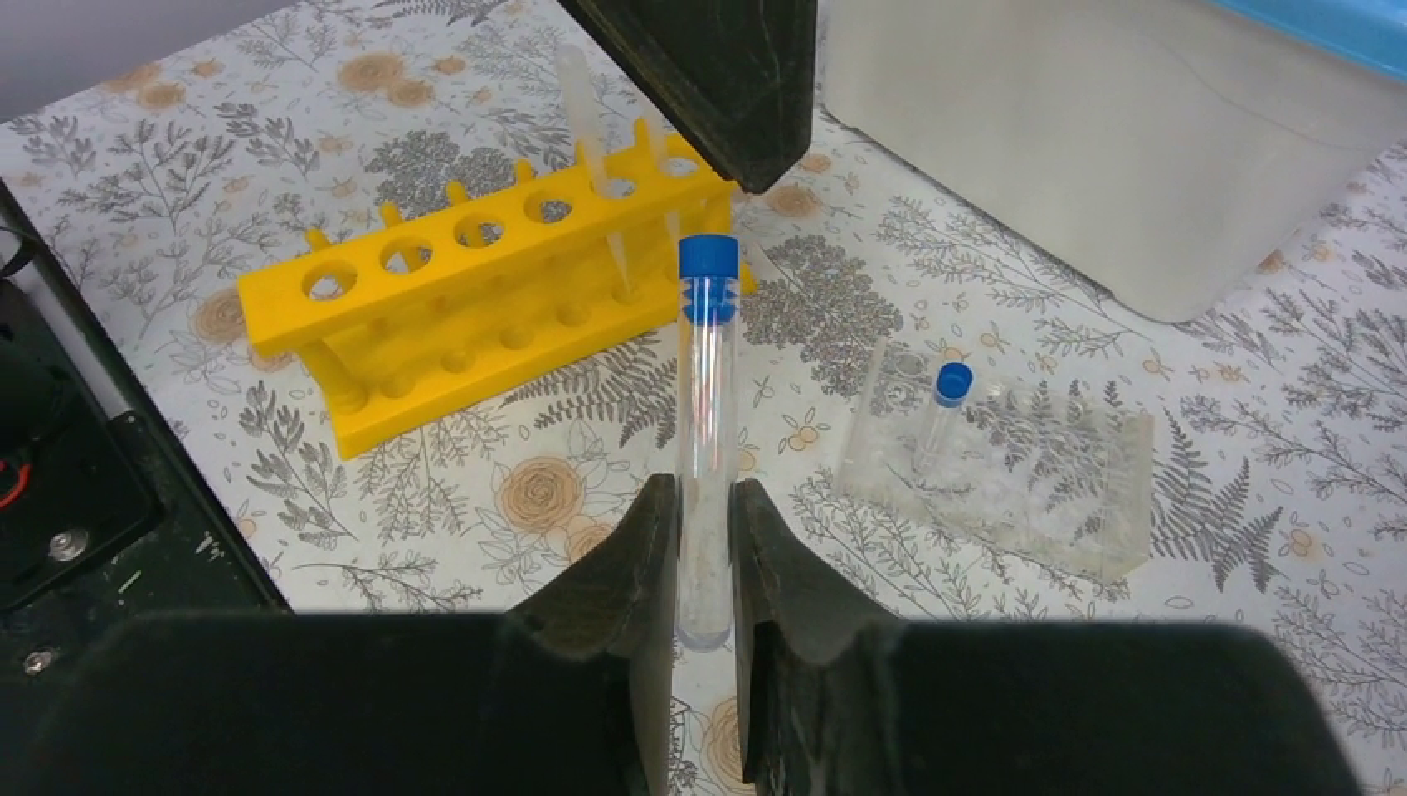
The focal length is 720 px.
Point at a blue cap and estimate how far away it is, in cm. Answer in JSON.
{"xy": [710, 252], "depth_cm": 14.2}
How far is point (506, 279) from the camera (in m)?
0.40
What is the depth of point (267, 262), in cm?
41.7
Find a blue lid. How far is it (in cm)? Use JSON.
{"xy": [1364, 42], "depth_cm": 24.6}
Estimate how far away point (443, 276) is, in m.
0.30
